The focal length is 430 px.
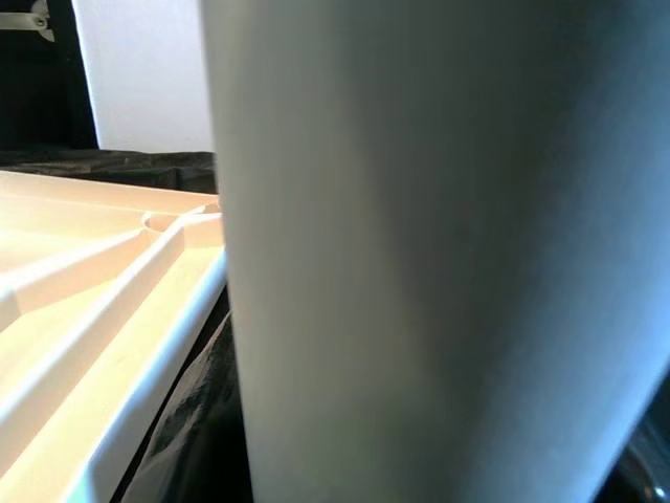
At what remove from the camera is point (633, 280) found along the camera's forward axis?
0.048 m

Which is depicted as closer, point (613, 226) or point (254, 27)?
point (613, 226)

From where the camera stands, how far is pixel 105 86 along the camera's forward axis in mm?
589

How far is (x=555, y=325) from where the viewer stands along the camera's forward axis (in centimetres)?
5.2

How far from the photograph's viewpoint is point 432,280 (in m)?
0.051

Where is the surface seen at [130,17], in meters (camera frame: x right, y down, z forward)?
(-0.269, -0.307, 0.558)

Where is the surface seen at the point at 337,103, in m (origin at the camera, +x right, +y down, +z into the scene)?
(0.001, -0.017, 0.049)

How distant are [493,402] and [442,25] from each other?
0.153 feet

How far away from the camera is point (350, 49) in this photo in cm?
4.7

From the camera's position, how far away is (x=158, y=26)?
1.836 feet

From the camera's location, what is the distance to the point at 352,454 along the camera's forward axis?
0.063 metres

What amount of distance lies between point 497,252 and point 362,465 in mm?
38

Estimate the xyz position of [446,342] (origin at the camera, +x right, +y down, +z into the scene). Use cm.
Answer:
(1.4, 1.2, 5.4)

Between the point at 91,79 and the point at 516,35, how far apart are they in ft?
2.250

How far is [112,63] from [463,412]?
671mm

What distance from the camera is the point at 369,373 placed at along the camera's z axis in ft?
0.191

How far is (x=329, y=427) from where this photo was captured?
6.3cm

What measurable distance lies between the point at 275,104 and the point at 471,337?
4.1 cm

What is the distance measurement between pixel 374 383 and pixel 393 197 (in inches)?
1.03

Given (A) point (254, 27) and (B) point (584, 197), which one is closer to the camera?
(B) point (584, 197)
